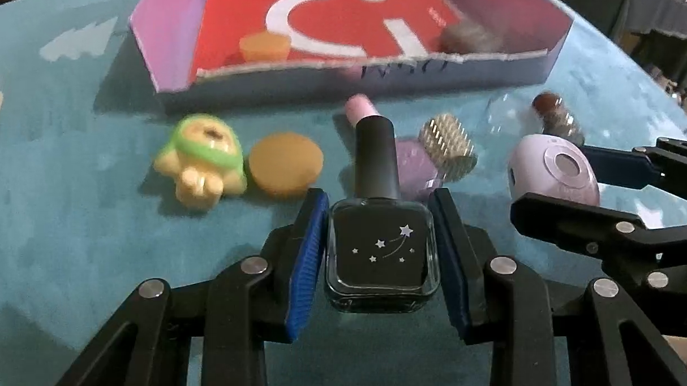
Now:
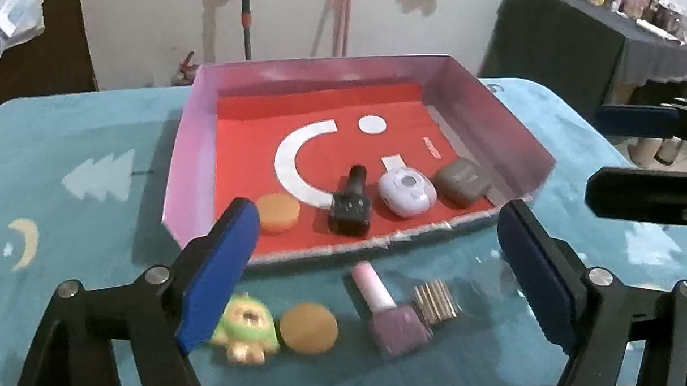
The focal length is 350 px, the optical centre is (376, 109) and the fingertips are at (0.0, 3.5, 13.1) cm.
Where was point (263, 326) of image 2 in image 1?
[228, 151]
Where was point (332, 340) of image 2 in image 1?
[315, 173]
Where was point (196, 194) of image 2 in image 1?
[177, 34]
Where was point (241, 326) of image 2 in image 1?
[199, 144]
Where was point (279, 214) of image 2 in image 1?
[267, 47]
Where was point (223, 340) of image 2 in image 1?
[174, 164]
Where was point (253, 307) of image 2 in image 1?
[218, 126]
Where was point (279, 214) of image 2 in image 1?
[266, 47]
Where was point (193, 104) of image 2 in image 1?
out of view
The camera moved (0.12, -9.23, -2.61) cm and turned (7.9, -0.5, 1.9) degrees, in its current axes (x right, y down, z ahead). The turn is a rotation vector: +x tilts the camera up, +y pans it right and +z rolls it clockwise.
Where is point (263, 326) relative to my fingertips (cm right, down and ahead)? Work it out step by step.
In image 1: (228, 151)
Lens distortion: too large to triangulate
Estimated depth ≈ 17.8 cm
Right of the camera ≈ -6.9 cm
Down from the camera ≈ 13.4 cm
Offset = (right, down, depth) - fingertips = (-6.9, 13.4, 17.8) - (0.0, 3.5, 13.1) = (-6.9, 9.9, 4.7) cm
Would the fingertips close on that exact spot? no
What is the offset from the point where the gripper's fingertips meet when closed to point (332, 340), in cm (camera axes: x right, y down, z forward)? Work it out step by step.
In image 1: (315, 173)
Lens distortion: too large to triangulate
Estimated depth ≈ 18.7 cm
Right of the camera ≈ -2.8 cm
Down from the camera ≈ 14.8 cm
Offset = (right, down, depth) - fingertips = (-2.8, 14.8, 18.7) - (0.0, 3.5, 13.1) = (-2.8, 11.3, 5.6) cm
Would the fingertips close on that exact spot? no
